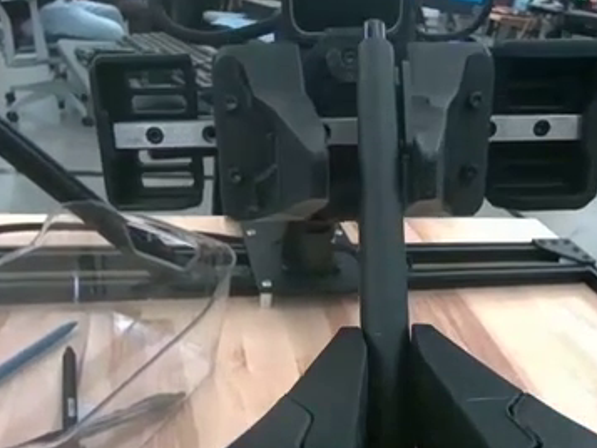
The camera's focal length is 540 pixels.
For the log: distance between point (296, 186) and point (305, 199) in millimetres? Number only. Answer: 6
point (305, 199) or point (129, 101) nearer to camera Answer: point (305, 199)
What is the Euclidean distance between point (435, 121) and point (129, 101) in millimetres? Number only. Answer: 123
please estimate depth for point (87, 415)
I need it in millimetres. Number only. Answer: 396
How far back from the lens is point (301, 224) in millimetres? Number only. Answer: 575
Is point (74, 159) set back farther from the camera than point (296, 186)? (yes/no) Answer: Yes.
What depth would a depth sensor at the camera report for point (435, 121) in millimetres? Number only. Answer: 142
